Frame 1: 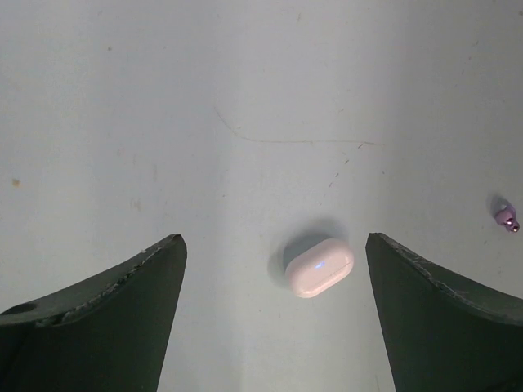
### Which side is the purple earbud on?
Right

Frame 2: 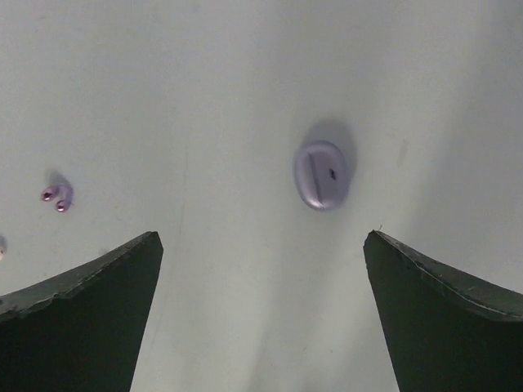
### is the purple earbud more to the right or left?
Left

